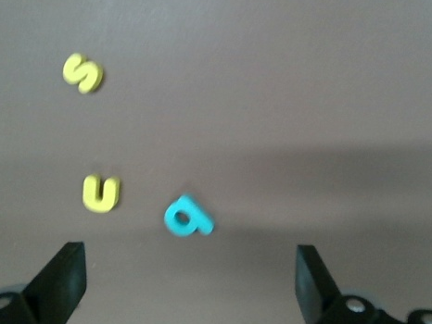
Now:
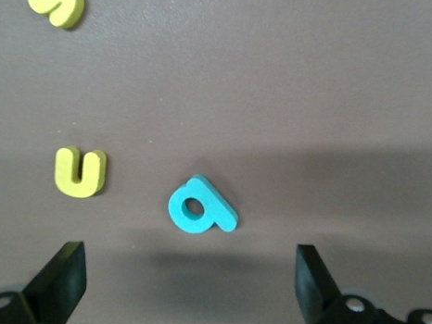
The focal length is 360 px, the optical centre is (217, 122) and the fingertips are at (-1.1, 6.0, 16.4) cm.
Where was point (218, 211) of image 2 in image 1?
[200, 219]
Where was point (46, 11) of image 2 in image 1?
[76, 82]
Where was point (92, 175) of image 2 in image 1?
[110, 195]
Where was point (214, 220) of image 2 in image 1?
[196, 227]
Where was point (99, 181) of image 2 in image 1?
[115, 200]
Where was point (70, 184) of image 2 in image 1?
[94, 202]
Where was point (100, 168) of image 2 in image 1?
[116, 189]
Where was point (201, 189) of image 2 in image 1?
[188, 204]
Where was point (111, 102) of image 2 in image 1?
[123, 142]
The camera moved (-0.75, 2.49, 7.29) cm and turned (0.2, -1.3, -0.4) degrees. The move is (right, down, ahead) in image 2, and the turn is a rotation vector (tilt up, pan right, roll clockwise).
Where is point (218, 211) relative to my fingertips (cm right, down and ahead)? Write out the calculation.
In image 1: (200, 219)
Lens distortion: small
Corrected for the turn = (200, 219) rotated by (-0.2, 1.3, 0.4) degrees = (207, 220)
Shift in x = 207 − 218 = -11 px
Pixels from centre = 207 − 217 = -10 px
Depth = (focal length × move right − pixels from centre × move ahead) ÷ shift = (360 × (-0.75) − (-10) × 7.29) ÷ (-11) = (-270 − (-72.9)) ÷ (-11) = -197.1 ÷ (-11) = 17.9 cm
Right of the camera = (x − centre x) × depth ÷ focal length = (218 − 217) × 17.9 ÷ 360 = 0.0 cm
Down from the camera = (y − centre y) × depth ÷ focal length = (211 − 122) × 17.9 ÷ 360 = 4.4 cm
From the fingertips = (right, down, depth) − fingertips = (0.0, 4.4, 17.9) − (-1.1, 6.0, 16.4) = (1.1, -1.6, 1.5) cm
Would the fingertips close on that exact spot? no
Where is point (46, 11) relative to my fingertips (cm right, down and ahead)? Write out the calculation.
In image 1: (76, 82)
Lens distortion: small
Corrected for the turn = (76, 82) rotated by (-0.2, 1.3, 0.4) degrees = (86, 83)
Shift in y = 83 − 11 = 72 px
Pixels from centre = 83 − 122 = -39 px
Depth = (focal length × move down − pixels from centre × move ahead) ÷ shift = (360 × 2.49 − (-39) × 7.29) ÷ 72 = (896.4 − (-284.31)) ÷ 72 = 1180.71 ÷ 72 = 16.4 cm
Right of the camera = (x − centre x) × depth ÷ focal length = (46 − 217) × 16.4 ÷ 360 = -7.8 cm
Down from the camera = (y − centre y) × depth ÷ focal length = (11 − 122) × 16.4 ÷ 360 = -5.1 cm
From the fingertips = (right, down, depth) − fingertips = (-7.8, -5.1, 16.4) − (-1.1, 6.0, 16.4) = (-6.7, -11.1, 0.0) cm
Would the fingertips close on that exact spot? no
